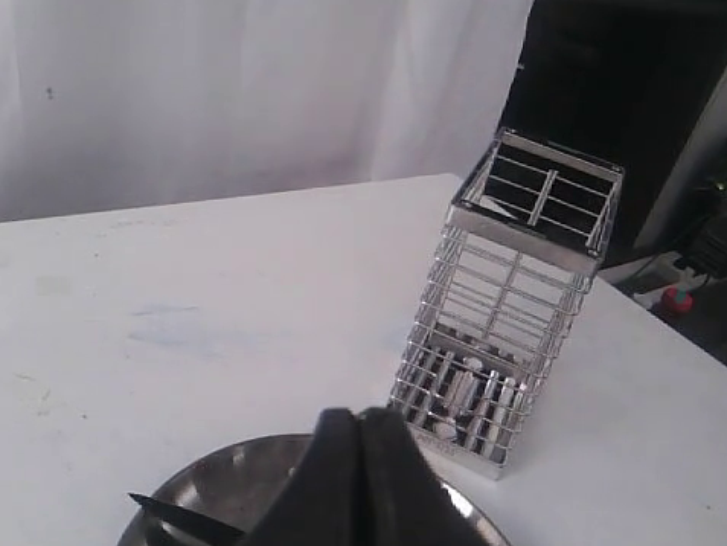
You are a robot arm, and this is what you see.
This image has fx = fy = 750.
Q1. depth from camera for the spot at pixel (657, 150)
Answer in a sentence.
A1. The estimated depth of the spot at pixel (657, 150) from the camera is 7.9 ft.

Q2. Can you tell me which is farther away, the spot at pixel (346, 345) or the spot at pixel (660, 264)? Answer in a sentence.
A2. In this photo, of the spot at pixel (346, 345) and the spot at pixel (660, 264), the more distant one is the spot at pixel (660, 264).

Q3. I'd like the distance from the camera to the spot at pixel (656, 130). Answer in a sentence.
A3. In camera coordinates, the spot at pixel (656, 130) has a depth of 7.7 ft.

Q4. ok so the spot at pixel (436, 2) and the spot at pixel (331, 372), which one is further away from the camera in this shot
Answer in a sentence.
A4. Checking the spot at pixel (436, 2) against the spot at pixel (331, 372), the farther from the camera turns out to be the spot at pixel (436, 2).

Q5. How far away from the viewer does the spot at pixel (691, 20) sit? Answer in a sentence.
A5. The spot at pixel (691, 20) sits 7.1 ft from the camera.

